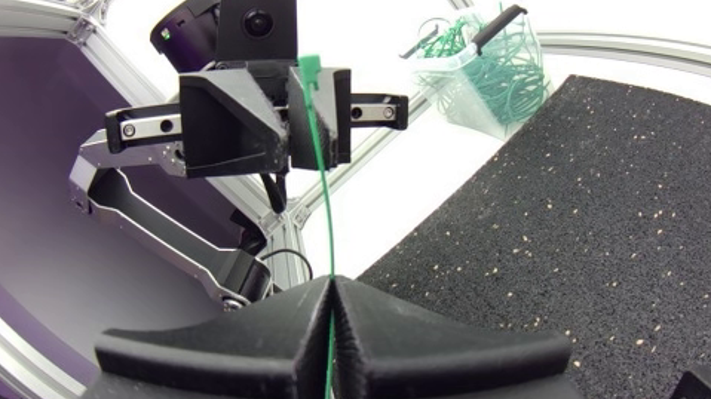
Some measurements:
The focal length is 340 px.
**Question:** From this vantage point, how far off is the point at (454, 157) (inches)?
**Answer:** I'd estimate 22.6 in.

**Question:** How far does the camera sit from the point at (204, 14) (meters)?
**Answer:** Around 0.191 m.

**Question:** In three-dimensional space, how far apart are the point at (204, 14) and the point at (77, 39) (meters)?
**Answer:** Around 0.656 m.

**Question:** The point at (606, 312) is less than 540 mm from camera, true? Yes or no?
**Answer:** Yes

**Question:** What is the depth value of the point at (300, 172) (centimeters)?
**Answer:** Looks like 82.5 cm.

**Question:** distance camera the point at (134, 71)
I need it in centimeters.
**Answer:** Around 59.6 cm.

